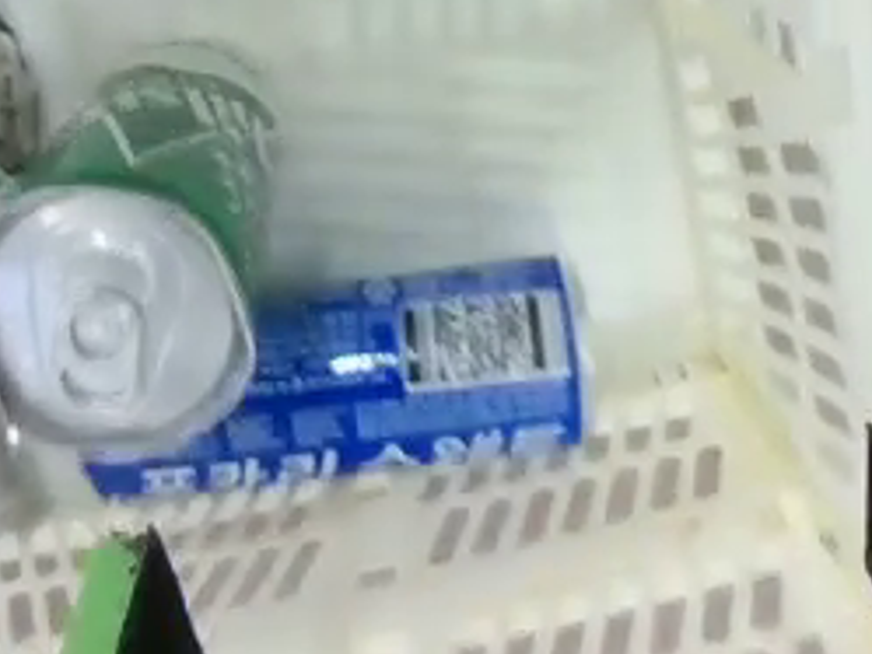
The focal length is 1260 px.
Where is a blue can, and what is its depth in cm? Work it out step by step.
Pixel: (443, 365)
Edge pixels: (323, 295), (343, 473)
Apparent size = √((343 - 323)² + (473 - 295)²) = 179 px
Physical size ≈ 4.8 cm
Distance = focal length · physical size / apparent size = 1260 · 4.8 / 179 = 33.8 cm
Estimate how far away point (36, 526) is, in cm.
34.7
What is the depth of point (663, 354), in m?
0.36
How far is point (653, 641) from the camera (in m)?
0.26
